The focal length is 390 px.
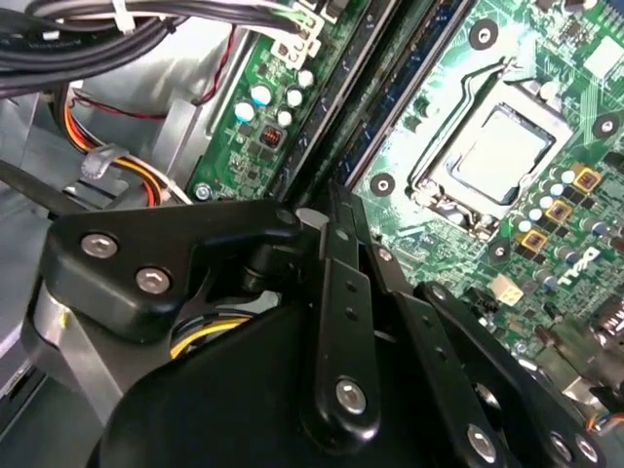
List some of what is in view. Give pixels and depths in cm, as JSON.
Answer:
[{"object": "processor socket", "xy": [492, 156], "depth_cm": 17.6}]

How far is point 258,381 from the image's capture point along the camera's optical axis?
67 mm

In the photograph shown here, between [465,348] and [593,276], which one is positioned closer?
[465,348]

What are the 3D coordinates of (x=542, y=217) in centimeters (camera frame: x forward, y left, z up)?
(19.5, -11.8, 0.7)

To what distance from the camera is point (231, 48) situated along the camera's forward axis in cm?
16.1

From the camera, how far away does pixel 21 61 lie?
0.327 feet

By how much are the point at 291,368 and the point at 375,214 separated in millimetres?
129

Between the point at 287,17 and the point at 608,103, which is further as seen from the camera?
the point at 608,103

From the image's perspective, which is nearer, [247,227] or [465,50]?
[247,227]

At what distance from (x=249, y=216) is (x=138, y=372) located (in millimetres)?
52

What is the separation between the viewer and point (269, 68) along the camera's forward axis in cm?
15.8

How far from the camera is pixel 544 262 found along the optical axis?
0.209 metres

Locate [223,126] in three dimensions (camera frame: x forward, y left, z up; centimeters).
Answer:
(17.1, 3.9, 4.6)

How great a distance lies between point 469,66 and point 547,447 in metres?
0.144

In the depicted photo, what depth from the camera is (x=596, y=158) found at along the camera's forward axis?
0.606ft

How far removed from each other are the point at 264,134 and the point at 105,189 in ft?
0.268

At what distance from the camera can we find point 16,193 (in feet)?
0.377

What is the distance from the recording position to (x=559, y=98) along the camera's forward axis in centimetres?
17.0
